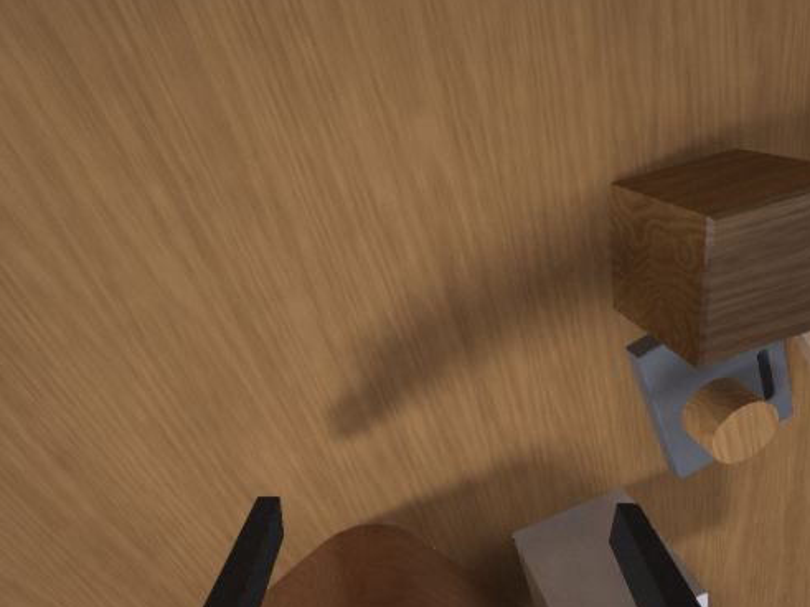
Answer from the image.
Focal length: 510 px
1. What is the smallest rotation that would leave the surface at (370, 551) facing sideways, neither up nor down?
Approximately 0°.
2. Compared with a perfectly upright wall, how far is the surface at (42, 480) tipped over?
Approximately 90°.
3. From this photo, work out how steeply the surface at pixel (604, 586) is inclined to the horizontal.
Approximately 90°.
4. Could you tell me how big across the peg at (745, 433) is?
Approximately 1 inch.
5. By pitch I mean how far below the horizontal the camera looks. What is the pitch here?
Approximately 64°.
